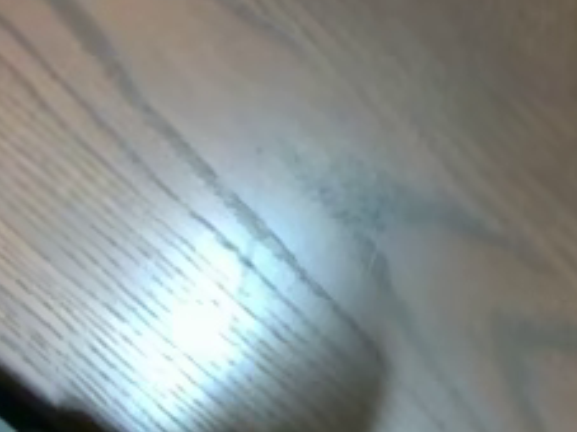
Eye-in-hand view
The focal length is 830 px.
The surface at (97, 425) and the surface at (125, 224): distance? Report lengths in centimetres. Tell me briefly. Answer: About 9.6 centimeters, straight-line.
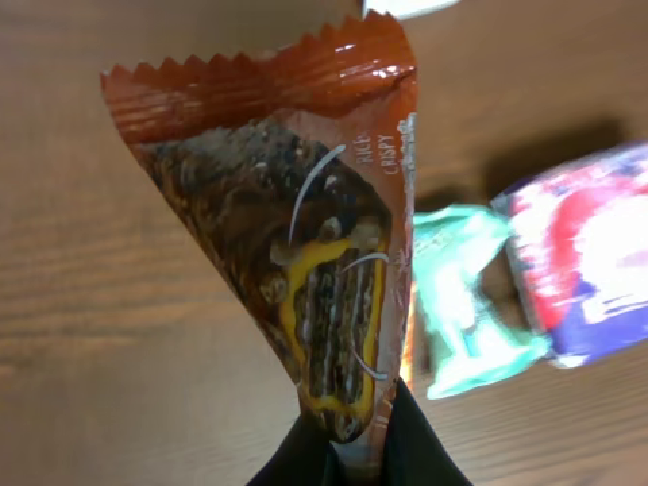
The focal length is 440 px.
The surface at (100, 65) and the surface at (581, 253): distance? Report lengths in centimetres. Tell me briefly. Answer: About 33.0 centimeters, straight-line.
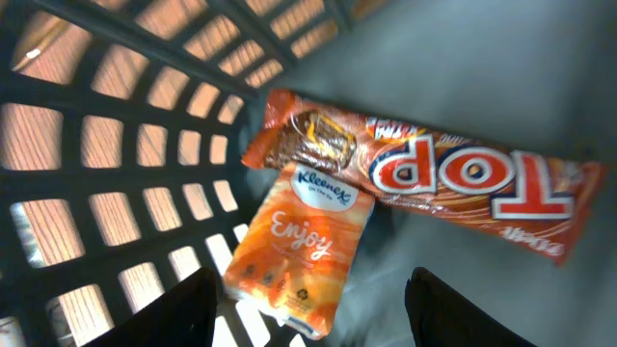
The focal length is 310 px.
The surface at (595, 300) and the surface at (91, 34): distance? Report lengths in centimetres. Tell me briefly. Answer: About 24.9 centimeters, straight-line.
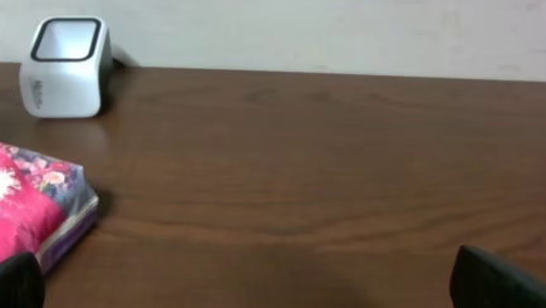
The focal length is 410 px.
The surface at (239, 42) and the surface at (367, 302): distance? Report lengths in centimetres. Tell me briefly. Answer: About 40.7 centimeters, straight-line.
